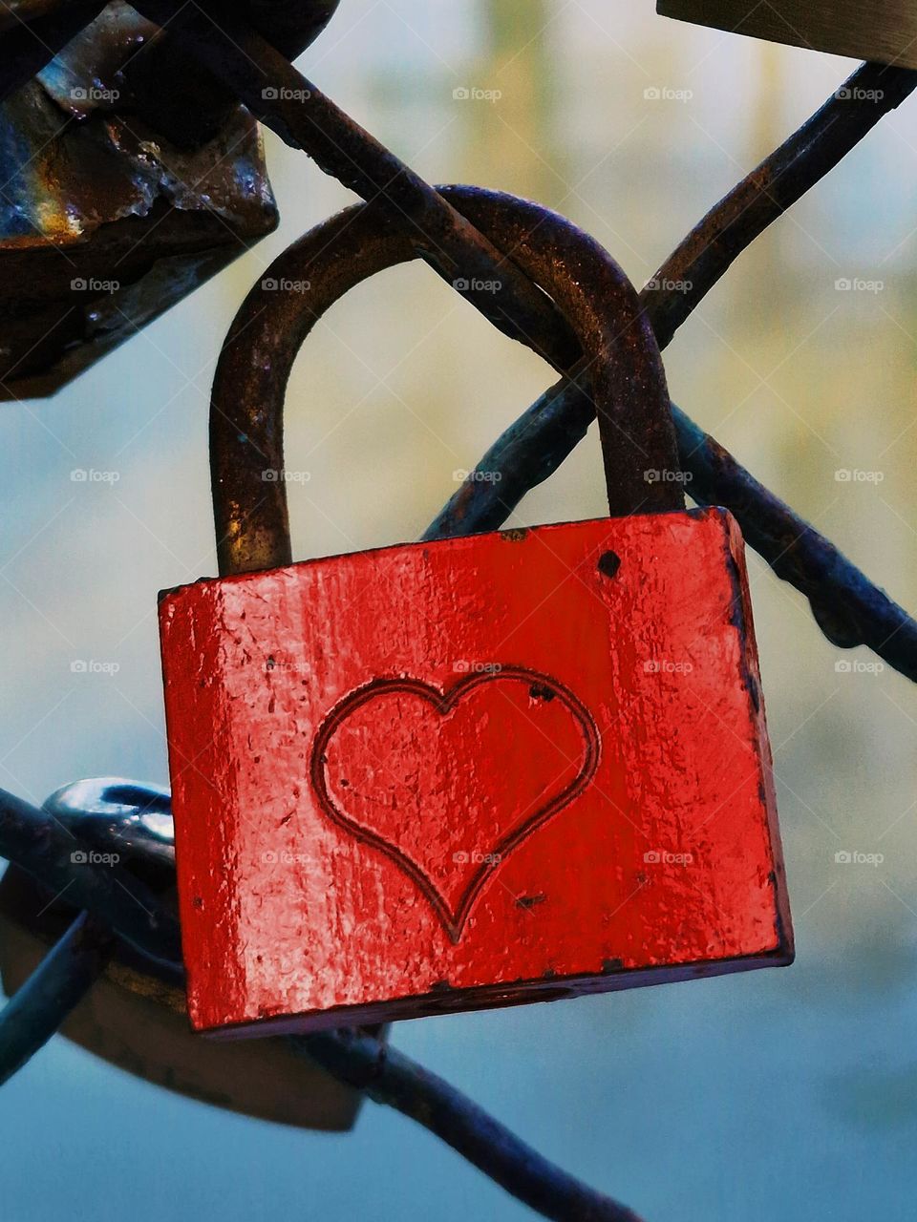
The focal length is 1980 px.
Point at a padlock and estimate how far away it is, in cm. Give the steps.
Location: (465, 706)
Endpoints: (458, 187), (465, 1006)
Span in pixels = √((465 − 458)² + (1006 − 187)²) = 819 px
Physical span ≈ 5.4 cm
Distance from the camera = focal length × physical span / span in pixels = 1980 × 5.4 / 819 = 13.1 cm
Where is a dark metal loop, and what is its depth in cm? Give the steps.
Location: (375, 253)
Endpoints: (214, 396), (647, 323)
Span in pixels = √((647 − 214)² + (396 − 323)²) = 439 px
Physical span ≈ 3.3 cm
Distance from the camera = focal length × physical span / span in pixels = 1980 × 3.3 / 439 = 14.9 cm
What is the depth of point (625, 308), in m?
0.147
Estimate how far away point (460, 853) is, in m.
0.129
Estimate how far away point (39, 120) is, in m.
0.163
